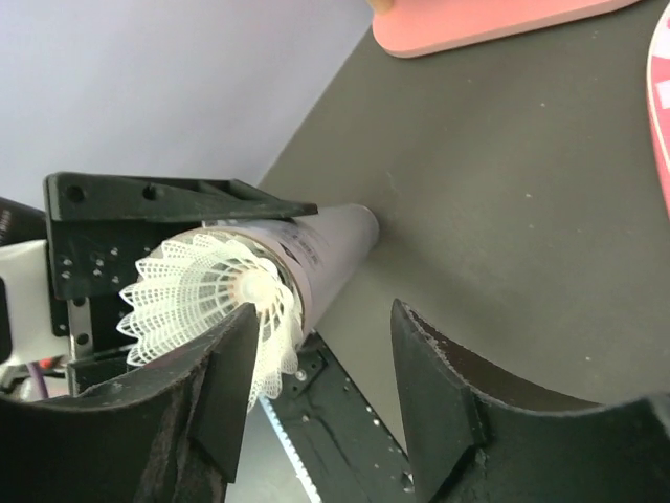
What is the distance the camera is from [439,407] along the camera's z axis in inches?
3.45

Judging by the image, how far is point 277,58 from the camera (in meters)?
0.672

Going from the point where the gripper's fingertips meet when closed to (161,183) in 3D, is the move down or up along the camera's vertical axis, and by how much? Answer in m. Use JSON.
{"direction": "up", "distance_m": 0.058}

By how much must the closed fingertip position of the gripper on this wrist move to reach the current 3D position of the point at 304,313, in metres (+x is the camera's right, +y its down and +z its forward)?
(-0.007, 0.001, -0.002)

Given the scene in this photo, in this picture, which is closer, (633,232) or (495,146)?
(633,232)

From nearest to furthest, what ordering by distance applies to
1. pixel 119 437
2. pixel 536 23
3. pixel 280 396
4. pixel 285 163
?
pixel 119 437
pixel 536 23
pixel 280 396
pixel 285 163

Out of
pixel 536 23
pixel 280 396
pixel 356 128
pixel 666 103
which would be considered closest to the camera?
pixel 666 103

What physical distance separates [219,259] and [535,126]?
0.408m

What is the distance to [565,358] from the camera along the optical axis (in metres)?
0.361

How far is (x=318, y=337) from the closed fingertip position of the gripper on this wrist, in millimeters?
400

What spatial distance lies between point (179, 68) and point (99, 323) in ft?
1.672

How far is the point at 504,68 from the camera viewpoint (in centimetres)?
48.4

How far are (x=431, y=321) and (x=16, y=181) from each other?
601 millimetres

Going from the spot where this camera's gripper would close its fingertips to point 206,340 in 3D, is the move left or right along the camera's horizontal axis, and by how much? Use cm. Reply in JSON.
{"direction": "left", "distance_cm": 2.9}

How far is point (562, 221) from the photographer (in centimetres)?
39.6

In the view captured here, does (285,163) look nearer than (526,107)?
No

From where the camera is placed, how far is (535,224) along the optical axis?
1.349 ft

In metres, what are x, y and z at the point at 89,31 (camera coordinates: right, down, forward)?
(-0.316, -0.287, 0.522)

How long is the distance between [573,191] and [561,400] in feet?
1.284

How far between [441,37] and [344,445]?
517mm

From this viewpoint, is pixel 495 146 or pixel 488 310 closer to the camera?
pixel 488 310

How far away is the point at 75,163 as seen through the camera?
605 millimetres

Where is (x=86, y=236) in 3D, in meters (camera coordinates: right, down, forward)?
(-0.123, -0.009, 0.201)

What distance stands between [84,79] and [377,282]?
479mm

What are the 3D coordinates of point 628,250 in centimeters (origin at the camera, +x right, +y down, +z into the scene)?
(25.7, -0.3, 35.5)

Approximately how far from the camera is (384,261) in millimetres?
511

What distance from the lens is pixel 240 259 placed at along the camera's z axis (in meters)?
0.157
